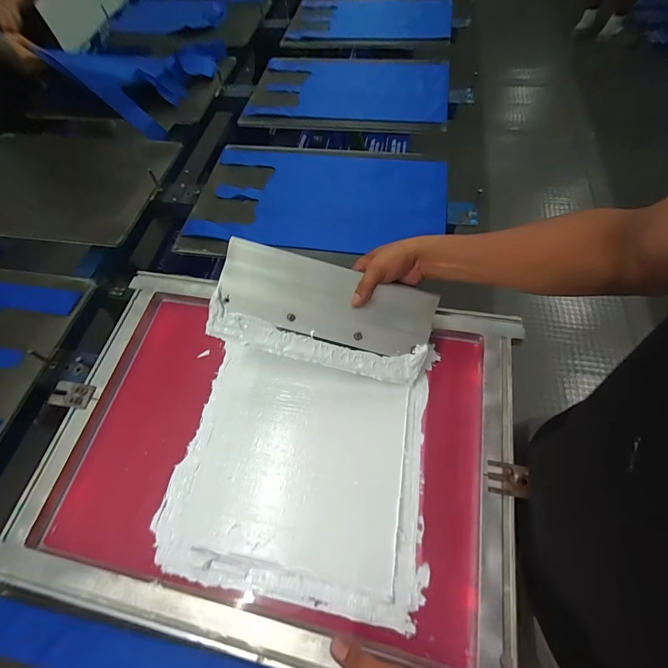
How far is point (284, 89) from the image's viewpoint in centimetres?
109.2

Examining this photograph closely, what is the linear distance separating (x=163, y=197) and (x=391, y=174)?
580mm

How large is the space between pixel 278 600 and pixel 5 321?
2.370 ft

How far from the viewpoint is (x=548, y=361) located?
1465 mm

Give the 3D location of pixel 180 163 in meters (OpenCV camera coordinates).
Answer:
(-0.416, -0.462, 0.978)

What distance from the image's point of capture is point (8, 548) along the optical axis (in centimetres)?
46.1

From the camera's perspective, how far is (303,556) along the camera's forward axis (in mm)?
453

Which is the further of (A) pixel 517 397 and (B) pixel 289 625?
(A) pixel 517 397

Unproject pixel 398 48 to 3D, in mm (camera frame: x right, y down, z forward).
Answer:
(225, -995, 1254)

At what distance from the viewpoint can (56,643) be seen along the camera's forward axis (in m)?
0.458

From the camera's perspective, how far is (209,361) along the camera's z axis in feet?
1.951

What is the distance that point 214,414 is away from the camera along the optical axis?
0.547 meters

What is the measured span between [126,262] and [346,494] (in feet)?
2.689

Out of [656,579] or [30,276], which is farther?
[30,276]

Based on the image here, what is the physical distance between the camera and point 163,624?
41.1 cm

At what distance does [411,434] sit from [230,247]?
14.11 inches

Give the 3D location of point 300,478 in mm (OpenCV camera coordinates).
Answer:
(-45, 199, 495)

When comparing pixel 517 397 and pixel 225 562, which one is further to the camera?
pixel 517 397

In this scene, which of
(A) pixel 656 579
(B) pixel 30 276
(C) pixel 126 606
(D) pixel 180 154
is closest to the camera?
(A) pixel 656 579

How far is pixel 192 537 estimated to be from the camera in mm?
471

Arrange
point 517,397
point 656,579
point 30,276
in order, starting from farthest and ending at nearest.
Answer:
1. point 517,397
2. point 30,276
3. point 656,579

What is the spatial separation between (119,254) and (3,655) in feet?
2.558

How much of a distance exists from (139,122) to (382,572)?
1291 millimetres
